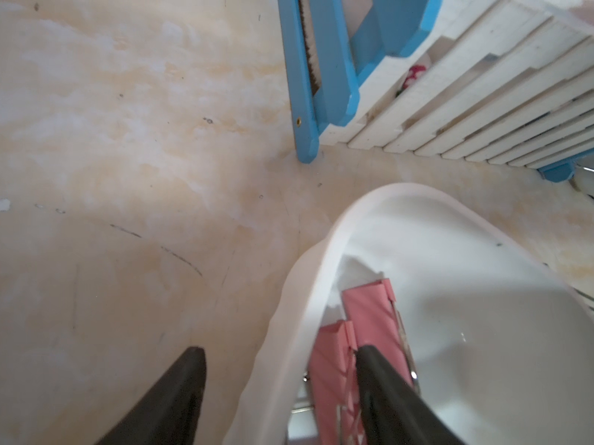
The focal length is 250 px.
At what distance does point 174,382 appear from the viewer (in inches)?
2.81

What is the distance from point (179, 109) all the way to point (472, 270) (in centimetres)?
18.2

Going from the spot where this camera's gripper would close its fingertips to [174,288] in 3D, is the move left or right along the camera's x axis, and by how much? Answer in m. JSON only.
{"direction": "left", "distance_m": 0.050}

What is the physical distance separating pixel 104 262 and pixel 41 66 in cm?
9.8

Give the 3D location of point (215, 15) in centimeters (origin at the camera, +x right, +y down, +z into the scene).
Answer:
(-5.5, -13.1, 16.3)

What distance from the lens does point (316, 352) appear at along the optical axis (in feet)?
0.41

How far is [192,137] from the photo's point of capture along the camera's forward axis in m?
0.14

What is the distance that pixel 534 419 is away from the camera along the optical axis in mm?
146

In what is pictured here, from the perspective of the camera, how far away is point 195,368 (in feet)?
0.27

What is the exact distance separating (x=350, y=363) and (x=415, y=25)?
13.0cm

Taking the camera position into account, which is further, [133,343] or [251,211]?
[251,211]

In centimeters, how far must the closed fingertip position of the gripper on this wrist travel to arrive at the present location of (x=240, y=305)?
3.8

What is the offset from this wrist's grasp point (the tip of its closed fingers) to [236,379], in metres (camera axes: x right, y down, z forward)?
(-0.021, 0.020, 0.021)

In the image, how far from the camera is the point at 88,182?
4.29 inches

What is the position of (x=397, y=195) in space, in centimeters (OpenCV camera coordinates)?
(3.7, -0.9, 9.7)

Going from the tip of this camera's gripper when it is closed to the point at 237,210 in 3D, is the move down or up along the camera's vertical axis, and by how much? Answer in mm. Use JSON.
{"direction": "up", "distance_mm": 56}

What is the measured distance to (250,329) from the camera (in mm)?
125

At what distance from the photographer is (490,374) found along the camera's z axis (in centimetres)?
16.5

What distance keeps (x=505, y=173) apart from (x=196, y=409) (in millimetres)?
317

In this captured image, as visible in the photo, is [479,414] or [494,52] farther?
[479,414]

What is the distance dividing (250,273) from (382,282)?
0.07 m

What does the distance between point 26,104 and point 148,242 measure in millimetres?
82

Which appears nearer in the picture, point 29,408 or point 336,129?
point 29,408

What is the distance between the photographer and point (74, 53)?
0.12 meters

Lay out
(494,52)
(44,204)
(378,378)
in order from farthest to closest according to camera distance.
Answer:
(494,52) > (44,204) > (378,378)

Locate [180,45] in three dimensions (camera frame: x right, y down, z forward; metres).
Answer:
(-0.072, -0.102, 0.147)

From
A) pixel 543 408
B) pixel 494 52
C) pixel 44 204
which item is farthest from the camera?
pixel 543 408
